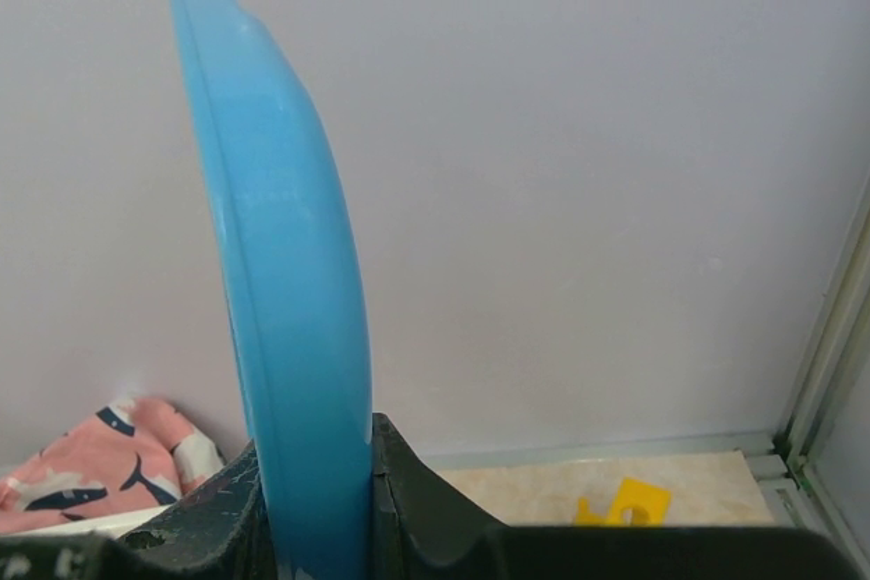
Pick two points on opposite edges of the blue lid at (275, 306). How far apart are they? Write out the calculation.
Physical size ≈ 2.0 cm
Opposite edges: (228, 315), (361, 291)
Size in pixels = √((361 - 228)² + (315 - 291)²) = 135 px
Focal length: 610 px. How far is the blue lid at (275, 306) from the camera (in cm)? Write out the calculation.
Depth = focal length · physical size / size in pixels = 610 · 2.0 / 135 = 9.0 cm
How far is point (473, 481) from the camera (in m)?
0.655
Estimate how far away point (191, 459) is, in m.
0.663
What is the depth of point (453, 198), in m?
0.498
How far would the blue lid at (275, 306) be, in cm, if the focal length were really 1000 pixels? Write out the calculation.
Depth = focal length · physical size / size in pixels = 1000 · 2.0 / 135 = 14.8 cm
